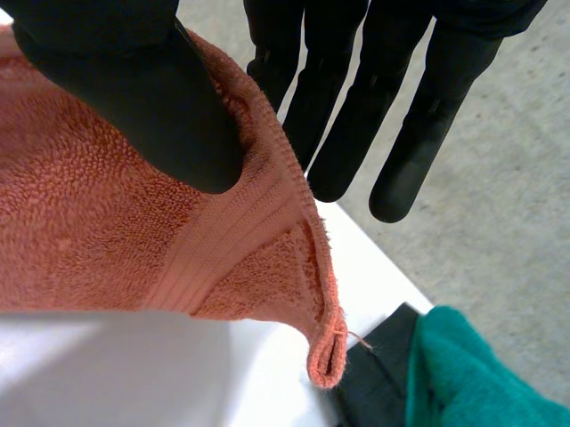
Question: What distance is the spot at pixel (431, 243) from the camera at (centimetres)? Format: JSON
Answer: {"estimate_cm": 60.3}

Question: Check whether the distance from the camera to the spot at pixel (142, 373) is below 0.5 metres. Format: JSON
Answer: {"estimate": true}

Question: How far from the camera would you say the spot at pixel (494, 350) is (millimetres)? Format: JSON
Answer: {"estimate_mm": 600}

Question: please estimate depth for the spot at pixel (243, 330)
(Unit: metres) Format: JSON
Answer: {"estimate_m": 0.286}

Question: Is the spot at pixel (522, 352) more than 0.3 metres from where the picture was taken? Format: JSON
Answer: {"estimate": true}

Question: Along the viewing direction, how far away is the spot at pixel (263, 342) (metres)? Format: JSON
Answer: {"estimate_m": 0.290}

